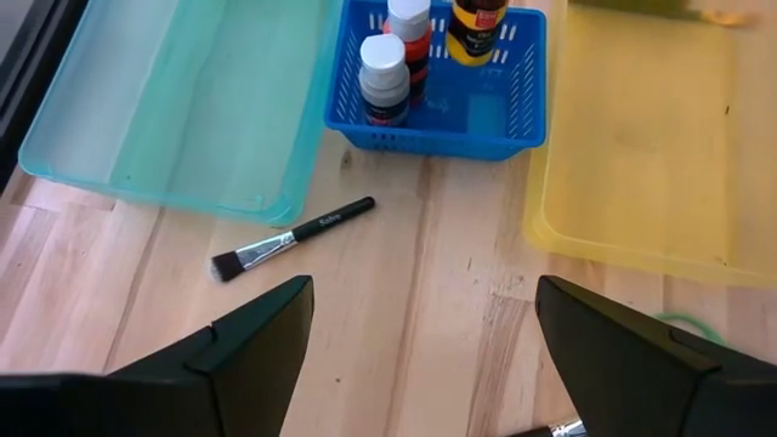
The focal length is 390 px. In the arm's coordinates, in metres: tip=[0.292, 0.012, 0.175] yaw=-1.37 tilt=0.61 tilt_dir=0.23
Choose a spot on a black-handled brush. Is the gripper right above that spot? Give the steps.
Black-handled brush: at (291, 238)
Spot straight below the gripper: (412, 315)
Gap right in the picture ≈ -0.091 m
Gap up in the picture ≈ 0.057 m
Picture right, in the arm's axes = (cos(yaw), sin(yaw)) = (cos(-1.37), sin(-1.37)) = (0.199, -0.980)
Picture up, in the arm's axes = (-sin(yaw), cos(yaw)) = (0.980, 0.199)
Move = gap right × picture right + gap up × picture up = -0.091 × (0.199, -0.980) + 0.057 × (0.980, 0.199) = (0.038, 0.101) m
New position = tip + move = (0.292, 0.012) + (0.038, 0.101) = (0.330, 0.113) m
Distance to move = √(0.038² + 0.101²) = 0.108 m
Lined up (within 0.02 m)? 0.108 ≥ 0.02, so no
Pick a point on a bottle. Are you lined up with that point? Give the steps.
Bottle: at (477, 22)
Spot straight below the gripper: (412, 315)
Gap right in the picture ≈ 0.042 m
Gap up in the picture ≈ 0.176 m
Picture right, in the arm's axes = (cos(yaw), sin(yaw)) = (cos(-1.37), sin(-1.37)) = (0.199, -0.980)
Picture up, in the arm's axes = (-sin(yaw), cos(yaw)) = (0.980, 0.199)
Move = gap right × picture right + gap up × picture up = 0.042 × (0.199, -0.980) + 0.176 × (0.980, 0.199) = (0.181, -0.006) m
New position = tip + move = (0.292, 0.012) + (0.181, -0.006) = (0.473, 0.006) m
Distance to move = √(0.181² + (-0.006)²) = 0.181 m
Lined up (within 0.02 m)? 0.181 ≥ 0.02, so no
